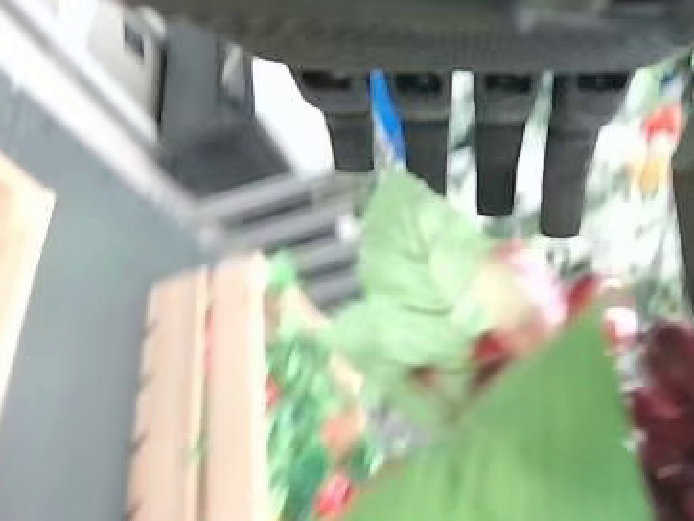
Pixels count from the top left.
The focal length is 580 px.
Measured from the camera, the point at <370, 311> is thirteen centimetres away.
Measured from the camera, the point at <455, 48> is seven centimetres away.
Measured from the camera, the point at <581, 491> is nine centimetres away.
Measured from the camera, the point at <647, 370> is eleven centimetres away.
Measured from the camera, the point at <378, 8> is six centimetres away.
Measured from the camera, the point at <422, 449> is eleven centimetres away.
